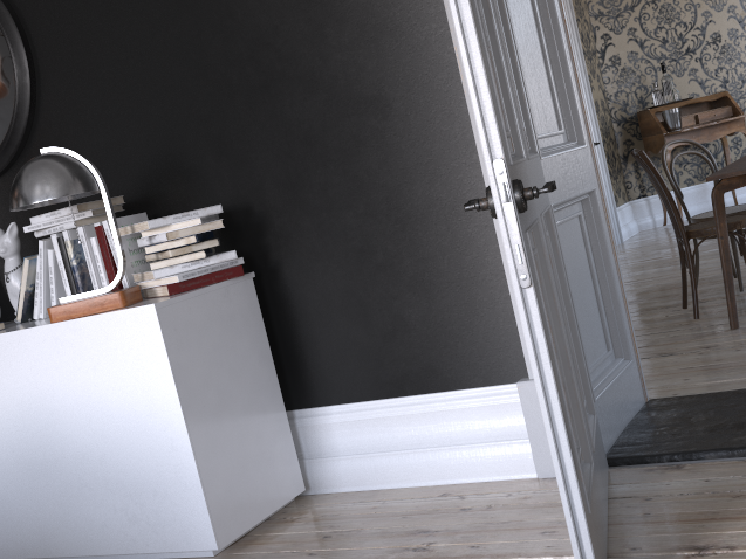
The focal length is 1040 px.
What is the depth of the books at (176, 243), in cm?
374.7
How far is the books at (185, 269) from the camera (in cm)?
375.0
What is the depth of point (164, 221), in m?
3.714
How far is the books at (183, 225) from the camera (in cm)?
376.3
